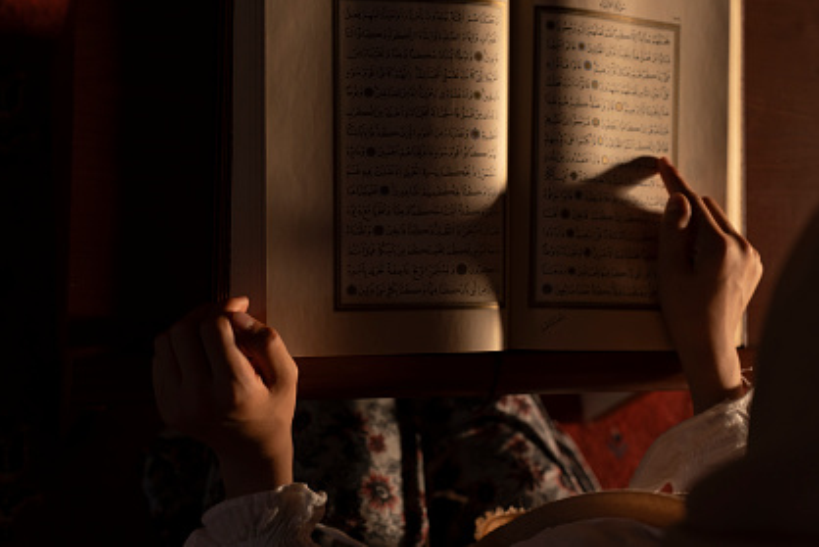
Q: camera to the open book distance pls
Report lengths in cm. Roughly is fine. Number only.
A: 108
